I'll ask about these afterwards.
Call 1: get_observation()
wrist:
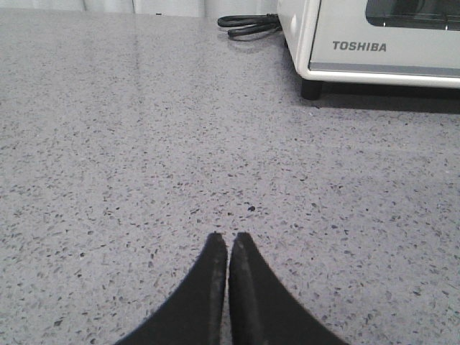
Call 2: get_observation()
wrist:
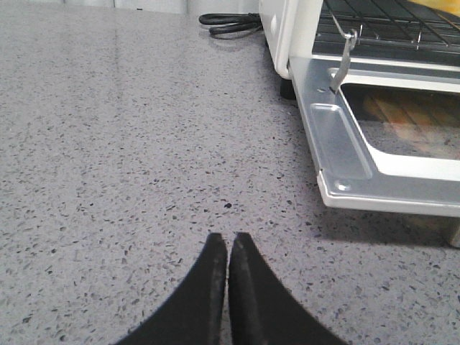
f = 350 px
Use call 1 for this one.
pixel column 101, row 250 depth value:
16.7 cm.
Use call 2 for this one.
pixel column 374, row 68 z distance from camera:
27.3 cm.
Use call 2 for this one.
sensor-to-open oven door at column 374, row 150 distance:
18.4 cm.
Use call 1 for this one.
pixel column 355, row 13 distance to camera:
25.0 cm.
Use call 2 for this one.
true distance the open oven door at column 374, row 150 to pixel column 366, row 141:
0.8 cm.
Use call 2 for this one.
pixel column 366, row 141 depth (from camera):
19.0 cm.
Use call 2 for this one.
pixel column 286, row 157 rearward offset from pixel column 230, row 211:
4.6 cm.
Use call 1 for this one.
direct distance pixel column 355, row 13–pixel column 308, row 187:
13.3 cm.
